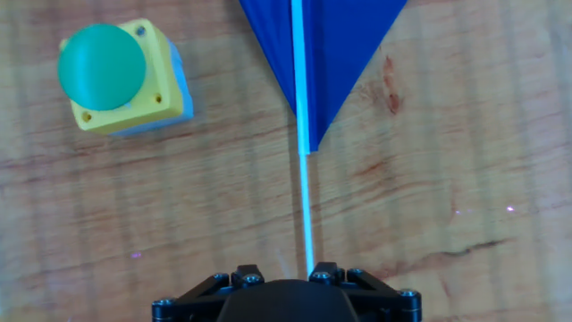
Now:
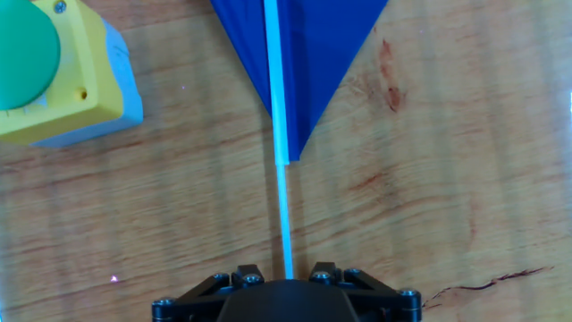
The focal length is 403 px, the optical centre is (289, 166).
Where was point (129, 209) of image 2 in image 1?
[180, 187]
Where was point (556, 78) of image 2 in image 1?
[523, 89]
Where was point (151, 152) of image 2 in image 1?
[199, 142]
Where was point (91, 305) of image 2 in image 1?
[150, 262]
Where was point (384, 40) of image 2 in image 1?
[387, 56]
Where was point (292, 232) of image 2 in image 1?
[311, 207]
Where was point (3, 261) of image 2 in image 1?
[76, 227]
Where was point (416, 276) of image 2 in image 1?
[407, 244]
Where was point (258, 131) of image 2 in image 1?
[285, 127]
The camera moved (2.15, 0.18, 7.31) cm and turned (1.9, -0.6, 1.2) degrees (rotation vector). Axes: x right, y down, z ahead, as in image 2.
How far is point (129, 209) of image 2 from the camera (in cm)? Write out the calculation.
Same point in image 1: (180, 187)
Lens distortion: small
With the camera's turn undone = (180, 187) rotated by (-1.9, 0.6, -1.2) degrees = (185, 203)
Parallax in x = 185 - 129 = 56 px
Pixels from centre = 185 - 289 = -104 px
Depth = (focal length * move right - pixels from centre * move ahead) / parallax = (403 * 2.15 - (-104) * 7.31) / 56 = (866.45 - (-760.24)) / 56 = 1626.69 / 56 = 29.0 cm
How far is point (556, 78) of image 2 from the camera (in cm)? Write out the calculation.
Same point in image 1: (523, 89)
Lens distortion: small
With the camera's turn undone = (523, 89) rotated by (-1.9, 0.6, -1.2) degrees = (526, 97)
Parallax in x = 526 - 556 = -30 px
Pixels from centre = 526 - 289 = 237 px
Depth = (focal length * move right - pixels from centre * move ahead) / parallax = (403 * 2.15 - 237 * 7.31) / (-30) = (866.45 - 1732.47) / (-30) = -866.02 / (-30) = 28.9 cm
